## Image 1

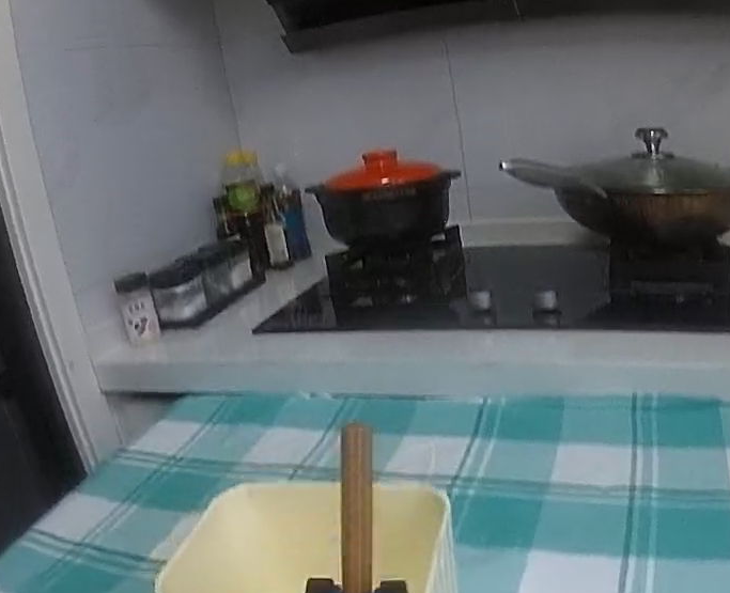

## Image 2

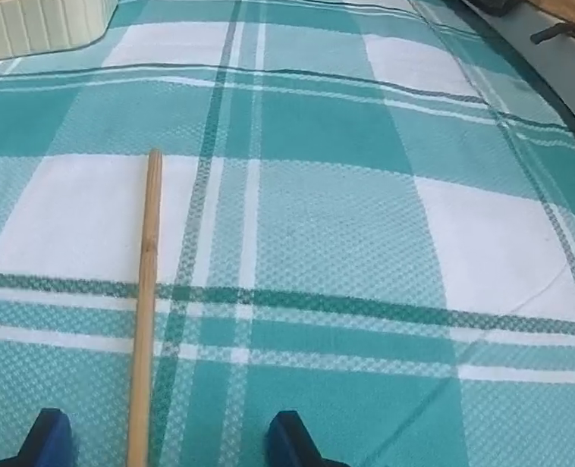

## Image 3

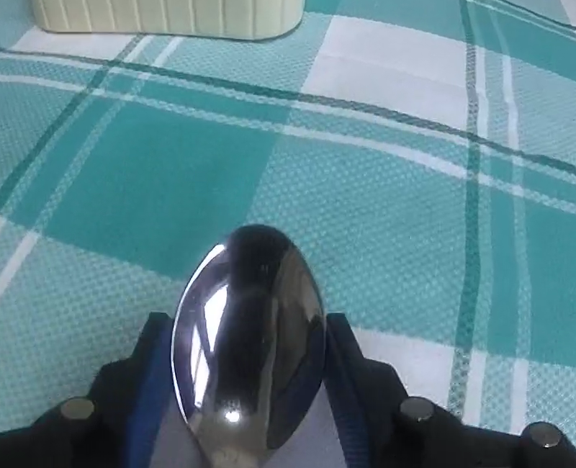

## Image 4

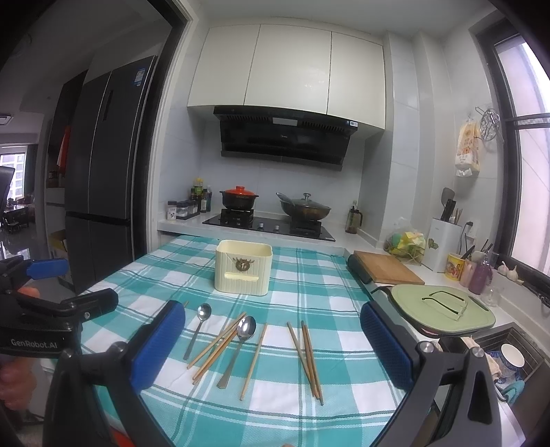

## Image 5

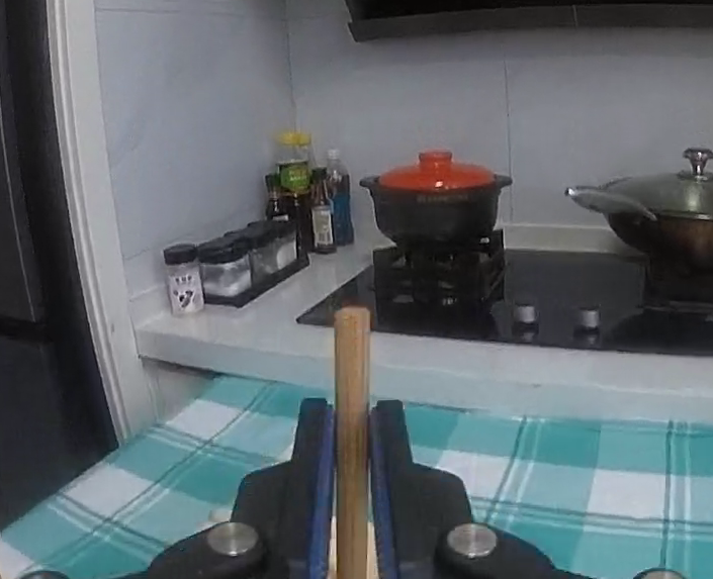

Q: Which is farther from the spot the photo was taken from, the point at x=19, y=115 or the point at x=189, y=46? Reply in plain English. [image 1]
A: I think the point at x=189, y=46.
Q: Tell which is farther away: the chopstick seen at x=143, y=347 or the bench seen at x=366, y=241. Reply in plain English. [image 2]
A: The bench is more distant.
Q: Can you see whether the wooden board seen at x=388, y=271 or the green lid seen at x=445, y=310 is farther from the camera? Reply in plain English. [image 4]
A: the wooden board
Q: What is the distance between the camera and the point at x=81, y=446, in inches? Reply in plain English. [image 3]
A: 2.7 inches or so.
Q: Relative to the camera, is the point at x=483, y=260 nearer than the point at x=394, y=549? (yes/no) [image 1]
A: No.
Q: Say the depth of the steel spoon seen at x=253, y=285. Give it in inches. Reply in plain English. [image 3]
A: About 4.2 inches from the camera.
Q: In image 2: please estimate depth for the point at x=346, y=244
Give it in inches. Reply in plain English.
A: Roughly 7.1 inches.
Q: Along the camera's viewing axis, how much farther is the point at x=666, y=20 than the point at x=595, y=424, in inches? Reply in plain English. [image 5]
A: Around 12.0 inches deeper.
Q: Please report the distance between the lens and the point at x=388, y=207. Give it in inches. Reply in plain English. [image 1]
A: Close to 38.6 inches.
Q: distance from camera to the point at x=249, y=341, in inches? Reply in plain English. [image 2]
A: Depth: 5.7 inches.
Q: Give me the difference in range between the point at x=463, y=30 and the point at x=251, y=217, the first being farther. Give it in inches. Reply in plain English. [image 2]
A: The point at x=463, y=30 sits 9.2 inches further back.
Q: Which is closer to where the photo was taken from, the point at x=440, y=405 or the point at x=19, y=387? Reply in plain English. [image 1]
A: The point at x=440, y=405 is nearer.
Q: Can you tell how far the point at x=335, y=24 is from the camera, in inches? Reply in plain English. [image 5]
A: The camera is 48.9 inches from the point at x=335, y=24.
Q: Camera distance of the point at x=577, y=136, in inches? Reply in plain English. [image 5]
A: Around 44.1 inches.
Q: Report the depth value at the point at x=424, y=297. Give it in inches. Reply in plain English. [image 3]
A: Somewhere near 5.3 inches.
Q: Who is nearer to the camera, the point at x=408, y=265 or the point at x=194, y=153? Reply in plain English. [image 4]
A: The closer one is the point at x=408, y=265.
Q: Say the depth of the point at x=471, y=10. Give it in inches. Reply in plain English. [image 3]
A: The depth is 9.7 inches.
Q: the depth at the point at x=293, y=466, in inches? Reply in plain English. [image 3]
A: Close to 4.2 inches.
